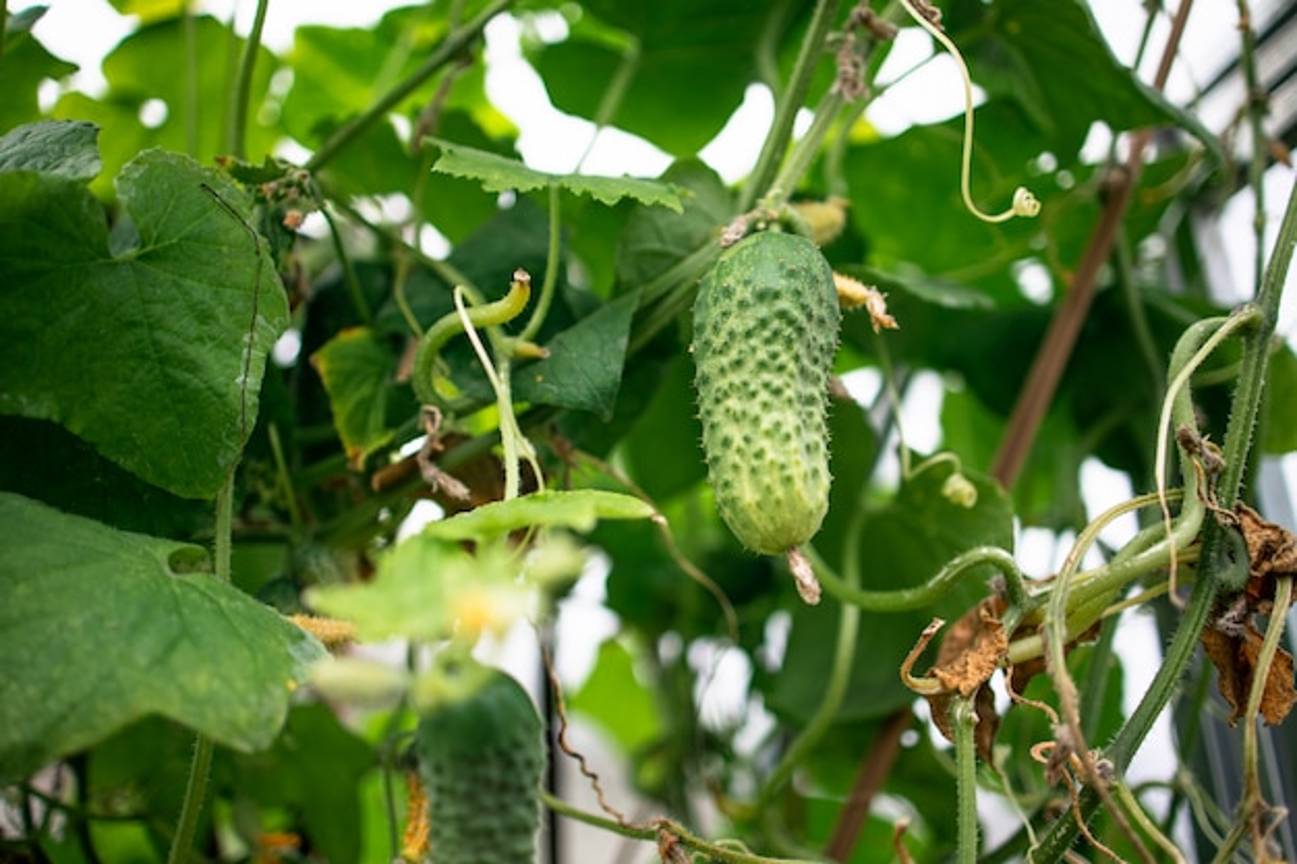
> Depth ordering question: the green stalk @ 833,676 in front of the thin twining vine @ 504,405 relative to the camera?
no
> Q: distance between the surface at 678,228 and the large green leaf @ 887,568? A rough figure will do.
approximately 21 centimeters
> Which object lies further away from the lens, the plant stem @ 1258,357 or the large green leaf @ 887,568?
the large green leaf
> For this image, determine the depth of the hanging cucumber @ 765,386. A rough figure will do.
approximately 57 centimeters
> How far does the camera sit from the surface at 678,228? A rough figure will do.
approximately 71 centimeters
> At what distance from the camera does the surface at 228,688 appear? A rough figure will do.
approximately 52 centimeters
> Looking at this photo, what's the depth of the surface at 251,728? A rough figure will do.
approximately 51 centimeters
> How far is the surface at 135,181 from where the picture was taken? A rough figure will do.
approximately 61 centimeters
